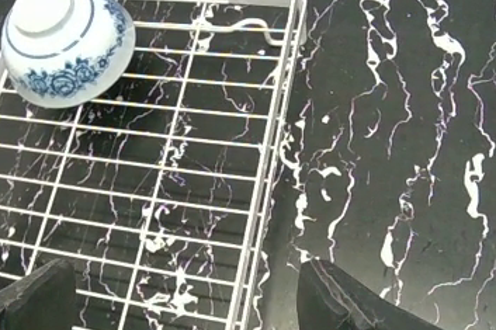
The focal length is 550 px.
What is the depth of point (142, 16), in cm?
53.7
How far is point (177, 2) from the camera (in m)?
0.534
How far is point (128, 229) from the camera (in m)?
0.459
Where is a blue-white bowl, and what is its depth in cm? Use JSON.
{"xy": [69, 37], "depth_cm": 42.5}
